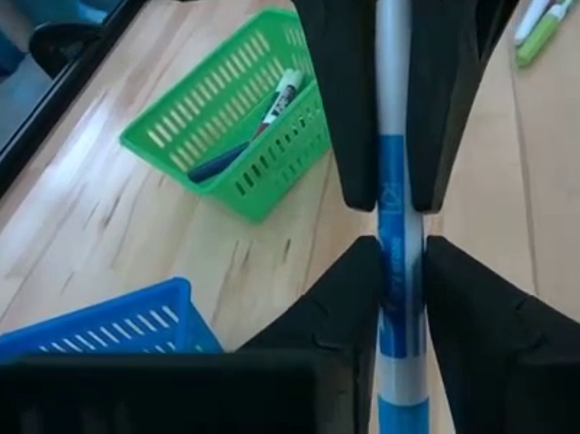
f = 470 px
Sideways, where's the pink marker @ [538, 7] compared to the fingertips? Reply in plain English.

Close to 11.6cm to the right.

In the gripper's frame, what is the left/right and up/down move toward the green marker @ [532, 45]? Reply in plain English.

It's 10.5cm to the right and 3.2cm up in the gripper's frame.

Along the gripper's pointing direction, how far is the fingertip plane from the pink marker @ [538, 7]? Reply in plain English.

Around 25.8cm to go.

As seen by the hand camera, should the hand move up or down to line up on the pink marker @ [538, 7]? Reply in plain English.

Direction: up.

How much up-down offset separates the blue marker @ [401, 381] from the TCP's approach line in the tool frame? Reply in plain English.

The blue marker @ [401, 381] is 1.9cm down.

